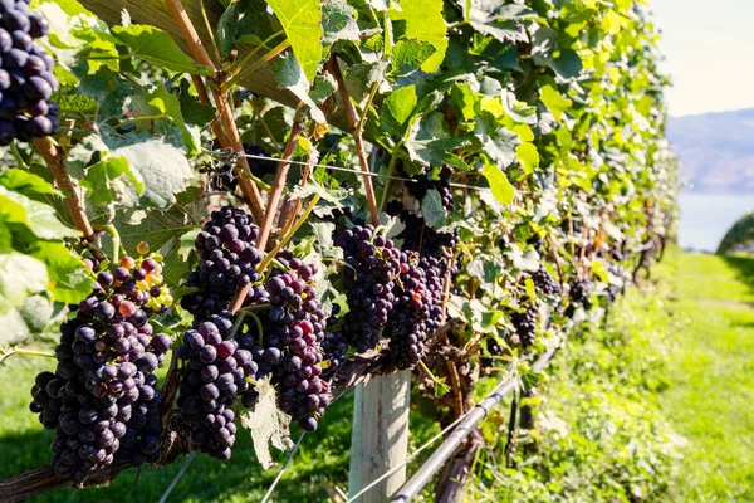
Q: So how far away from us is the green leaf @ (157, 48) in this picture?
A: Maybe 86.0 cm.
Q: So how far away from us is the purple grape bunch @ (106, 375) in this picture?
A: Maybe 81.4 cm.
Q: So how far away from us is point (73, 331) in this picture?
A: Maybe 82.9 cm.
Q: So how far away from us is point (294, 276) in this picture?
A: Maybe 99.2 cm.
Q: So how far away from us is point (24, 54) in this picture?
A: Maybe 72.4 cm.
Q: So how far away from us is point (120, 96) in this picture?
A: Maybe 84.9 cm.
